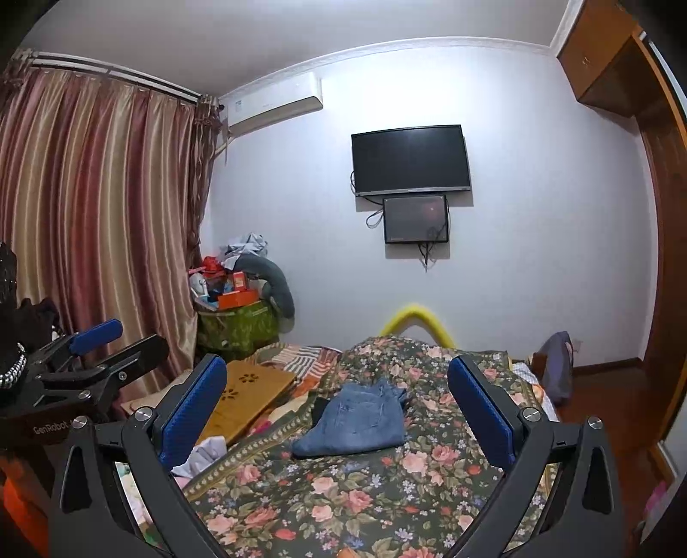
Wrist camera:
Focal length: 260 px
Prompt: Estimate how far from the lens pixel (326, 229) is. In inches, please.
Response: 70.7

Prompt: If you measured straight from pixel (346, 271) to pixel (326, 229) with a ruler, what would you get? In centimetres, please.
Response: 31.8

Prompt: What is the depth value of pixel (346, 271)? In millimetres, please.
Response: 1795

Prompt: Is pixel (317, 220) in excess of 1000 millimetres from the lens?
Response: yes

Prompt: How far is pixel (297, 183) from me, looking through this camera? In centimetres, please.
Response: 181.3

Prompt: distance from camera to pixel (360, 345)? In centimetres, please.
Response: 102.8

